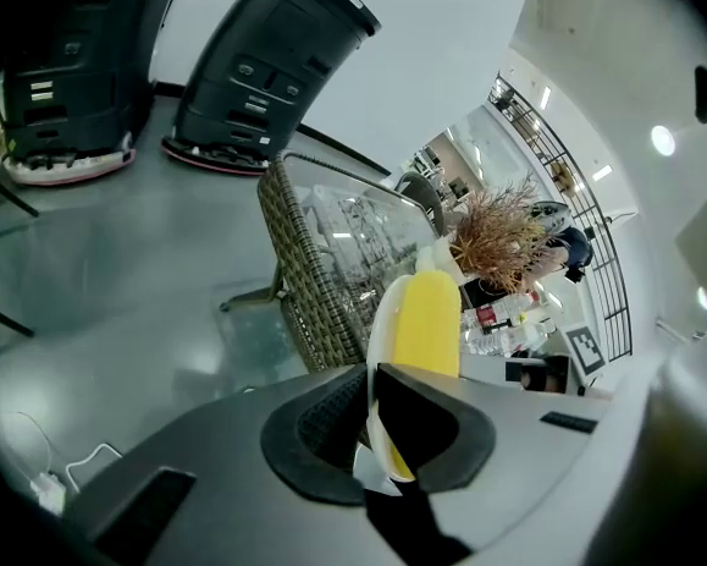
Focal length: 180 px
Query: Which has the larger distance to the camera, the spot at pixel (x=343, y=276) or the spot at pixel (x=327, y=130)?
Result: the spot at pixel (x=327, y=130)
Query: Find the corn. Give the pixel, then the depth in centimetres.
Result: (x=424, y=322), 12.1 cm
